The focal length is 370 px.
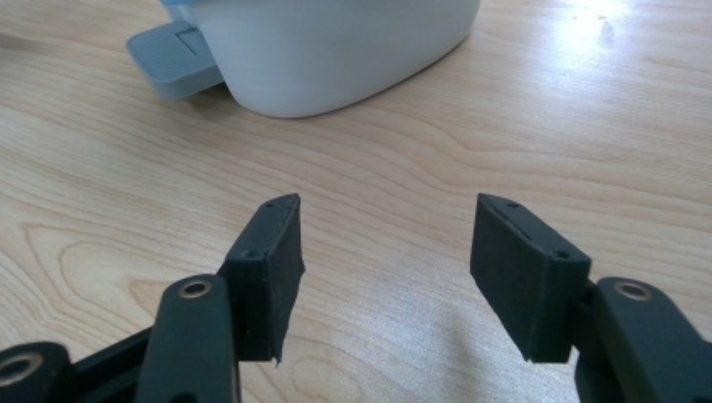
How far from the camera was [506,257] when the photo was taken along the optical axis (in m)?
0.082

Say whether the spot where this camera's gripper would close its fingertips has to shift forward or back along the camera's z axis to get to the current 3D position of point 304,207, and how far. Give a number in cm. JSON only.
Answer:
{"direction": "forward", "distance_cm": 5.1}

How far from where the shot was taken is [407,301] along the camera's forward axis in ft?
0.437

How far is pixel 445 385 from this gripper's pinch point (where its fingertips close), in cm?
5.6

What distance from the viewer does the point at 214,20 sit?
0.156 m

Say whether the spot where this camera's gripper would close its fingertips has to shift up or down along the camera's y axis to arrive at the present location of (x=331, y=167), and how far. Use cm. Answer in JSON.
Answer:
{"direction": "up", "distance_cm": 2.3}

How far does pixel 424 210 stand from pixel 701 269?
0.101 m

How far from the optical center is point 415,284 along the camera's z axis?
0.449 ft

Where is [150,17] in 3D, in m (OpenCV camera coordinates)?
(-0.169, -0.151, 0.299)

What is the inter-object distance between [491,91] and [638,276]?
116 millimetres

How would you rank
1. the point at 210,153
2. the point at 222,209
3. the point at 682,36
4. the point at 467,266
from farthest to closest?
1. the point at 682,36
2. the point at 210,153
3. the point at 222,209
4. the point at 467,266

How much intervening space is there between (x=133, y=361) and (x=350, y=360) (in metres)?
0.075

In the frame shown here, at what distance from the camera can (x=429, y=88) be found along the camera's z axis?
208 millimetres

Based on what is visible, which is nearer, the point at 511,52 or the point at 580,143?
the point at 580,143

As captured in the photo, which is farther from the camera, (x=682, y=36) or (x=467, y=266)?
(x=682, y=36)

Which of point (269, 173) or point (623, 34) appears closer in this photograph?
point (269, 173)

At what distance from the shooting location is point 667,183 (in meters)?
0.154

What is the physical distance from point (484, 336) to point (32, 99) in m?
0.300

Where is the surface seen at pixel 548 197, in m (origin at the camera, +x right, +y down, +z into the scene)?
(0.082, -0.002, 0.155)

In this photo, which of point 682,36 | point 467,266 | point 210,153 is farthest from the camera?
point 682,36

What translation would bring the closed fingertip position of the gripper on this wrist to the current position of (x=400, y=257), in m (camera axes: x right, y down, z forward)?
(0.009, 0.016, 0.032)

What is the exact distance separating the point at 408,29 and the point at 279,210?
140 mm

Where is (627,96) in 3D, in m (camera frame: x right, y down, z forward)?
(0.142, -0.055, 0.189)

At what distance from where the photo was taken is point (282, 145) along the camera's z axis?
189 mm

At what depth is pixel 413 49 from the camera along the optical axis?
198 mm

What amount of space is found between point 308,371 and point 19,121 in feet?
0.789

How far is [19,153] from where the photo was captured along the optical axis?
8.02 inches
